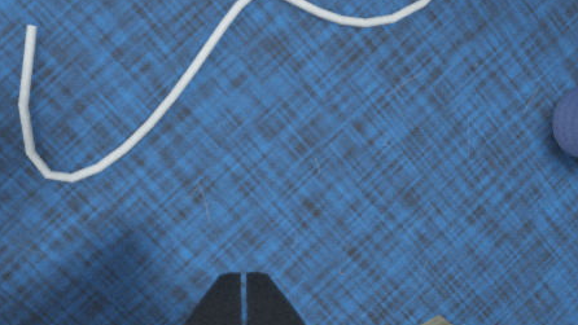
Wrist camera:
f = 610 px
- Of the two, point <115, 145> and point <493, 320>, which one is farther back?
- Point <493, 320>
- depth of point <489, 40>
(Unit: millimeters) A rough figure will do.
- Approximately 250 mm
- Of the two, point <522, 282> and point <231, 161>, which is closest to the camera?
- Point <231, 161>
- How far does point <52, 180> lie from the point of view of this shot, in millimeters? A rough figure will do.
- Approximately 215 mm
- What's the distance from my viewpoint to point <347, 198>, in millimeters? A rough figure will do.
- Approximately 243 mm
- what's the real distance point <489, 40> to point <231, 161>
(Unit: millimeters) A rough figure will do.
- Approximately 114 mm
